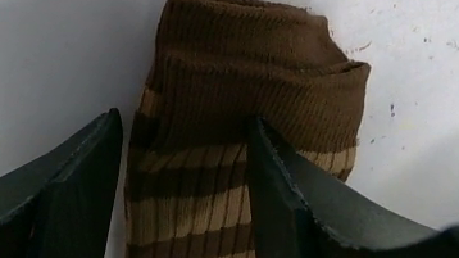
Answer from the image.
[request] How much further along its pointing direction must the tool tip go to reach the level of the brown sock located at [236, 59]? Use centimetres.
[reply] 2.1 cm more.
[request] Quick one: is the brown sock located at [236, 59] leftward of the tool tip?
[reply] no
